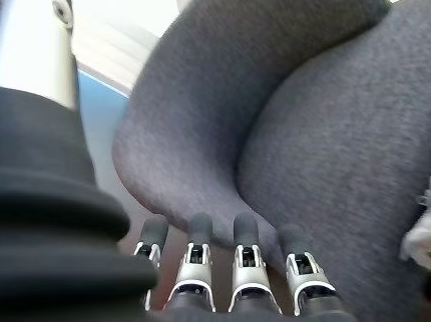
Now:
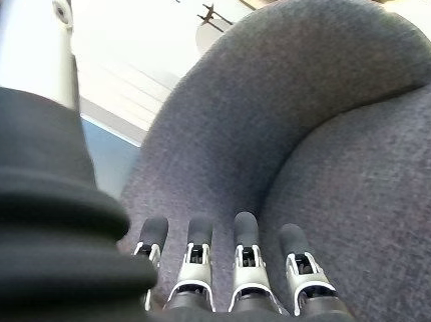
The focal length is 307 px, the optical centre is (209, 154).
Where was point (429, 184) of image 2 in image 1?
[372, 99]
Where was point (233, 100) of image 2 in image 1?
[214, 49]
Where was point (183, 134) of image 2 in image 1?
[169, 82]
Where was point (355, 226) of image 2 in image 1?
[315, 142]
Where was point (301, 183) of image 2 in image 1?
[275, 120]
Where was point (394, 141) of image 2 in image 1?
[349, 71]
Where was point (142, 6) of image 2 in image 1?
out of view
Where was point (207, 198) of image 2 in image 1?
[193, 139]
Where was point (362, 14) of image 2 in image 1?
out of view
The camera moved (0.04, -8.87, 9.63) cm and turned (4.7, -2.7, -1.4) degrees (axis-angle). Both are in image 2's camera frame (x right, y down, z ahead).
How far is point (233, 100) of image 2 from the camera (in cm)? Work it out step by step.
Same point in image 1: (214, 49)
Lens distortion: small
With the camera's turn undone = (214, 49) rotated by (-4.7, 2.7, 1.4) degrees = (230, 77)
Parallax in y = 77 - 100 = -23 px
Pixels from centre = 77 - 154 = -77 px
Depth = (focal length * move down - pixels from centre * move ahead) / parallax = (307 * (-8.87) - (-77) * 9.63) / (-23) = (-2723.09 - (-741.51)) / (-23) = -1981.58 / (-23) = 86.2 cm
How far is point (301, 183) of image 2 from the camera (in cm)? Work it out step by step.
Same point in image 1: (275, 120)
Lens distortion: small
With the camera's turn undone = (275, 120) rotated by (-4.7, 2.7, 1.4) degrees = (290, 147)
Parallax in y = 147 - 183 = -36 px
Pixels from centre = 147 - 154 = -7 px
Depth = (focal length * move down - pixels from centre * move ahead) / parallax = (307 * (-8.87) - (-7) * 9.63) / (-36) = (-2723.09 - (-67.41)) / (-36) = -2655.68 / (-36) = 73.8 cm
